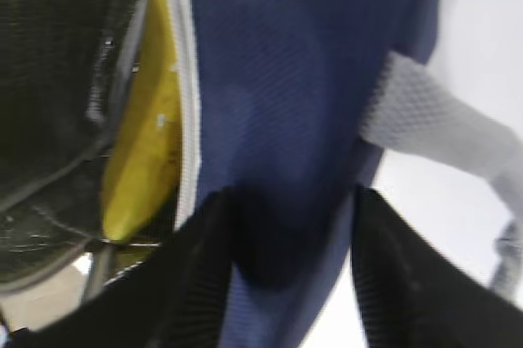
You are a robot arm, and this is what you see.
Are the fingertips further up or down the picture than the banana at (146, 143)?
down
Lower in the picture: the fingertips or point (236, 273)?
point (236, 273)
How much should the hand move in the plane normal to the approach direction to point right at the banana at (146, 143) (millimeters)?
left by 77 mm, down by 39 mm
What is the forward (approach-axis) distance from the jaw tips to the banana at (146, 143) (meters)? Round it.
0.13 m
